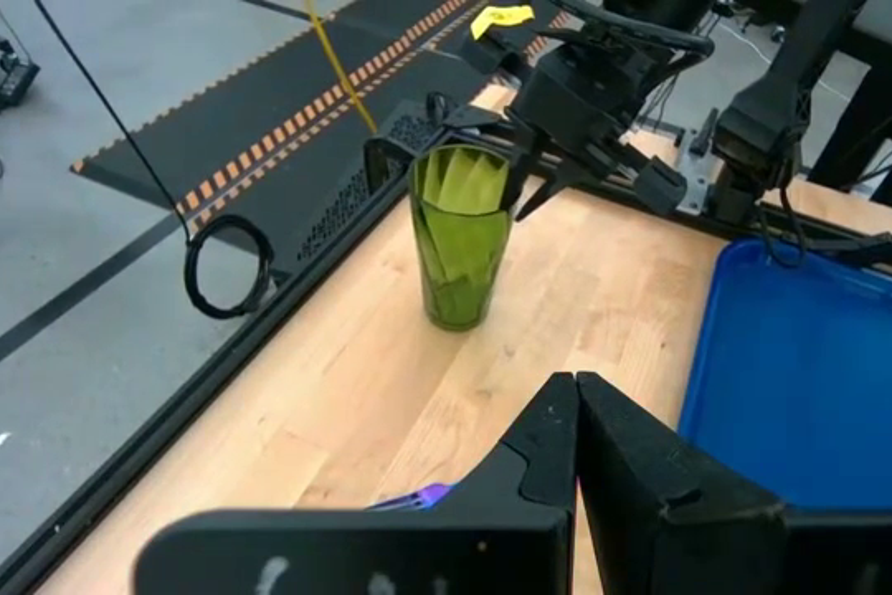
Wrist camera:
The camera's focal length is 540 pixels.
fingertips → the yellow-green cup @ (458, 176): 356 millimeters.
